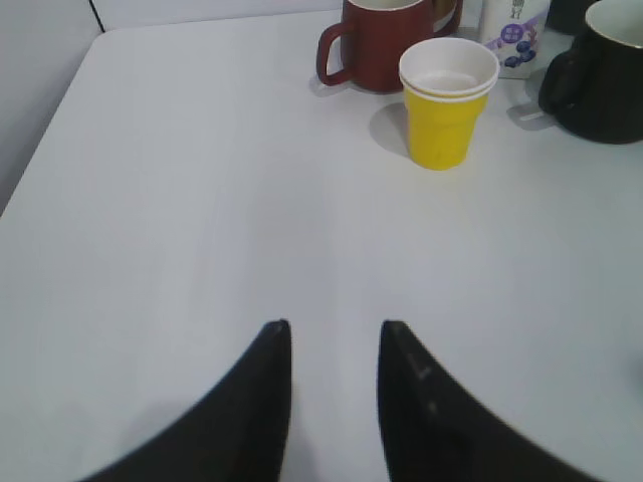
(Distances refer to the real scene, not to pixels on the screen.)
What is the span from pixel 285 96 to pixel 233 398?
440 mm

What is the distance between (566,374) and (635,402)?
3.6cm

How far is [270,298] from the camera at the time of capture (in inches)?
13.12

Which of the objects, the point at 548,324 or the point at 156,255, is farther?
the point at 156,255

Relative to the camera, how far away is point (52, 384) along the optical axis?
0.304m

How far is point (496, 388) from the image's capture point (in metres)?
0.282

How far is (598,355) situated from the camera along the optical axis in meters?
0.290

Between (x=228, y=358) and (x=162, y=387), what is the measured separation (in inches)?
1.62

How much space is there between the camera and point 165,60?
556mm

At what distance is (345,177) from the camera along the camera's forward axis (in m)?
0.408

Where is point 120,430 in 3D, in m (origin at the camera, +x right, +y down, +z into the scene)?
(-0.114, 0.116, 0.282)

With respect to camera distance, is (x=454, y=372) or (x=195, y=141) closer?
(x=454, y=372)

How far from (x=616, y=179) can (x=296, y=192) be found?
0.247 metres

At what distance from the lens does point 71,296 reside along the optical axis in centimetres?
34.7

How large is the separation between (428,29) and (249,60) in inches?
7.79

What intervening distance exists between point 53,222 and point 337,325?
247mm

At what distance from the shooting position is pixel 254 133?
457 mm

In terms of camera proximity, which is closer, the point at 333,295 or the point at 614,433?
the point at 614,433

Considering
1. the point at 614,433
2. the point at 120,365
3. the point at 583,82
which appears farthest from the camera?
the point at 583,82

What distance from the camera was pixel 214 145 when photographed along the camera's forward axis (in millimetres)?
449

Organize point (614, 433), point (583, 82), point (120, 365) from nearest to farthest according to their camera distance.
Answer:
point (614, 433) < point (120, 365) < point (583, 82)

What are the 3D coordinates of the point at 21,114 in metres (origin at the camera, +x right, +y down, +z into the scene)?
(-0.305, -0.111, 0.507)

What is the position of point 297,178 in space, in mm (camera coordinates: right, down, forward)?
(-20, -39, 411)
